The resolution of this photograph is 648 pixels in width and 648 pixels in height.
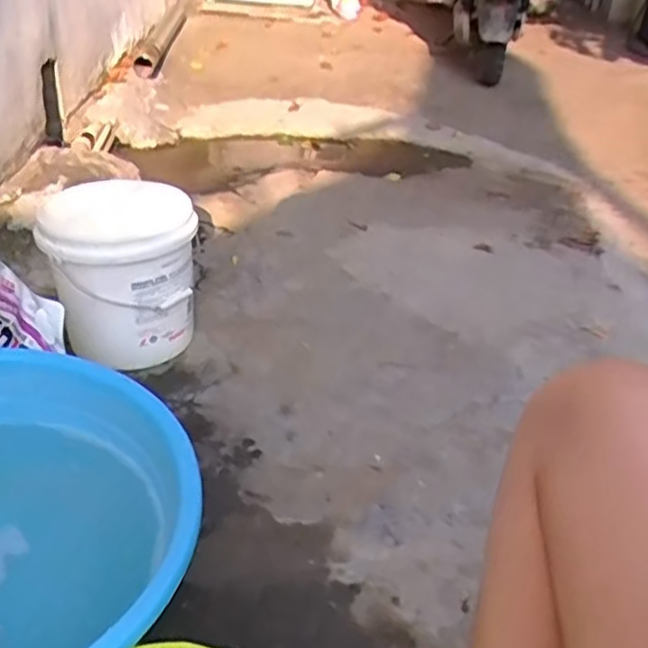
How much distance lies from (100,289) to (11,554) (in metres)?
0.499

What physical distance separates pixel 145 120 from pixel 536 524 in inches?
88.09

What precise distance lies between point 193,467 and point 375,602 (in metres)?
0.299

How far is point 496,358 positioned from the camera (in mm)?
1419

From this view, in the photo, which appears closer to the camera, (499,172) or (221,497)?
(221,497)

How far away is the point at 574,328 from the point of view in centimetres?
145.5

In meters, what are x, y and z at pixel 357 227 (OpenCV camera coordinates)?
(0.092, -0.261, 1.862)

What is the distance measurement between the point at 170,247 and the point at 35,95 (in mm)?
1078

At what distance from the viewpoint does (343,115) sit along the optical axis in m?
2.719

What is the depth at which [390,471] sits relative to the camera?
3.464 ft

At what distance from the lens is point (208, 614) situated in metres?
0.822

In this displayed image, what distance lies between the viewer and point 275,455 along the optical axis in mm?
1073

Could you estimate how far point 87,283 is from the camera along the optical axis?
1127 millimetres

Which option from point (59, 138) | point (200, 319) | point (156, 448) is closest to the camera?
point (156, 448)

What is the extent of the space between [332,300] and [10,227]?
752 millimetres

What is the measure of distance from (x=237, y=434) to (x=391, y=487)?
0.262m

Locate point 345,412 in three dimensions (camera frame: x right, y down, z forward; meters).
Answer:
(0.037, 0.155, 1.192)

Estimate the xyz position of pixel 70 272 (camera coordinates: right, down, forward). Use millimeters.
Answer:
(-413, -85, 1117)

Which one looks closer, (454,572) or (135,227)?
(454,572)

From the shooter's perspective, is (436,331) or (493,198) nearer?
(436,331)

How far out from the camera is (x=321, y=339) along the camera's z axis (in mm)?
1359

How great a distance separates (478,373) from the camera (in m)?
1.282

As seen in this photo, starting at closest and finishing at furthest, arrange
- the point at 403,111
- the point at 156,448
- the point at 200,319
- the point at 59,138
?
1. the point at 156,448
2. the point at 200,319
3. the point at 59,138
4. the point at 403,111
